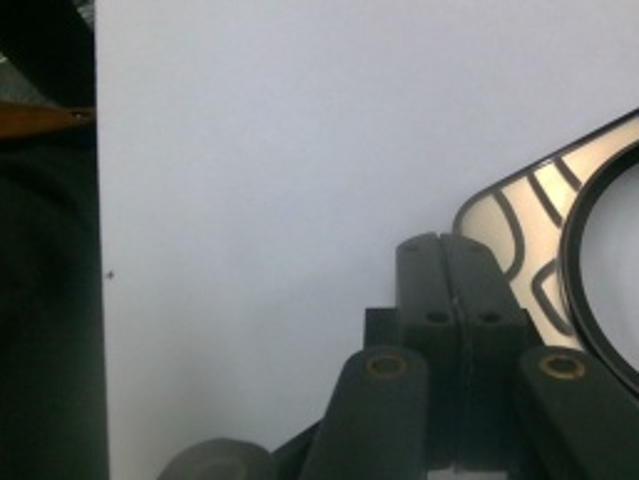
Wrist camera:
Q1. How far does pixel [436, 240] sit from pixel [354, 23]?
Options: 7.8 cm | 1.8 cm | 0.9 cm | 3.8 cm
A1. 7.8 cm

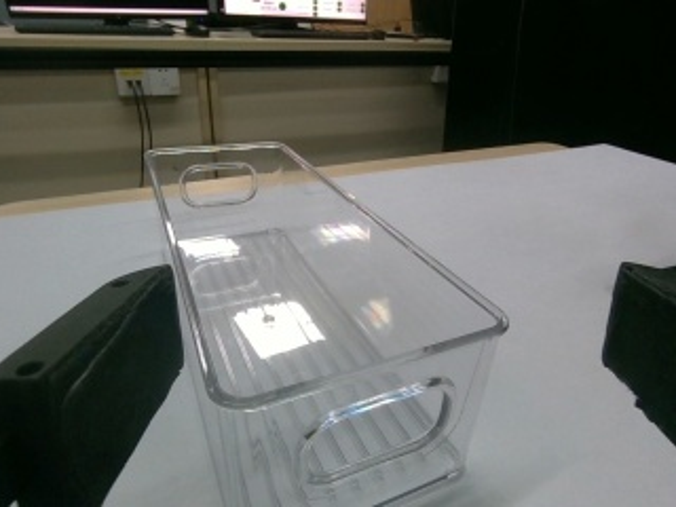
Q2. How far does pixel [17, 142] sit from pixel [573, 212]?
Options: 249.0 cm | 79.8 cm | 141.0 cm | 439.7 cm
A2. 141.0 cm

